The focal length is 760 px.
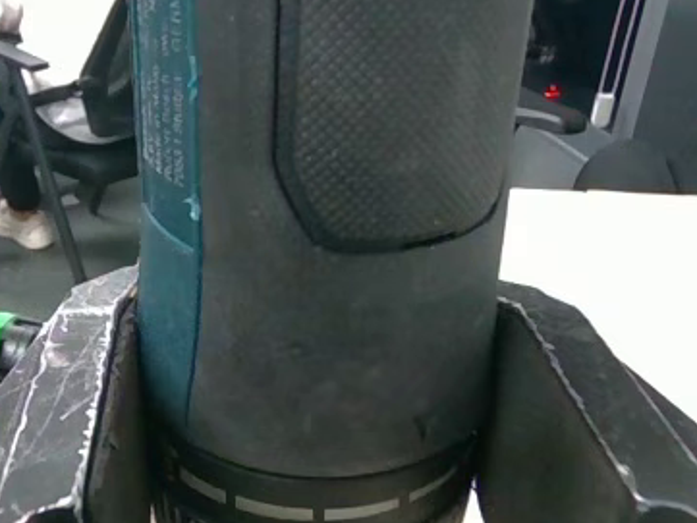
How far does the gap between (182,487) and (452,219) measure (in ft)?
0.130

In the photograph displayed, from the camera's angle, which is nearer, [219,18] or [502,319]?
[219,18]

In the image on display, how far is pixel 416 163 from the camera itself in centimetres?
6.3

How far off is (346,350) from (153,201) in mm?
22

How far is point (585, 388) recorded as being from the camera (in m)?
0.070

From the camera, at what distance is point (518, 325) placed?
0.081 metres

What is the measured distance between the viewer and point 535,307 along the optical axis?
8.2cm

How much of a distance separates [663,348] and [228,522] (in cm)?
48.1

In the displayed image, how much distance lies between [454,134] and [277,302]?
2.0 centimetres

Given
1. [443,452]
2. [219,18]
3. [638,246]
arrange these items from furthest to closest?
[638,246] > [443,452] > [219,18]

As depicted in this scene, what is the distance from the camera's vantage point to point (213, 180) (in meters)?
0.062

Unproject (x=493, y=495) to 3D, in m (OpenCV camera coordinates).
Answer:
(0.015, 0.025, 0.087)

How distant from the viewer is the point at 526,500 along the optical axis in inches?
3.05

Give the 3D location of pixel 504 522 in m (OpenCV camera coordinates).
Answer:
(0.016, 0.027, 0.083)

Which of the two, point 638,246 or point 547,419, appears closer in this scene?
point 547,419

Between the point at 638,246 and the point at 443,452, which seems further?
the point at 638,246

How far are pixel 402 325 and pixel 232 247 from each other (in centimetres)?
1.7

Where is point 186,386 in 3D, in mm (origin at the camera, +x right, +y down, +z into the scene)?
(-15, 12, 72)

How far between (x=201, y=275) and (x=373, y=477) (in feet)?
0.087

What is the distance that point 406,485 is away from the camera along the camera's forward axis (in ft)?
0.256

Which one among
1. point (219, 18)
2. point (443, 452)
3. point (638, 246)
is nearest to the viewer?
point (219, 18)

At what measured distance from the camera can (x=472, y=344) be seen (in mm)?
77

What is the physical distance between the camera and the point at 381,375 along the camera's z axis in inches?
2.77
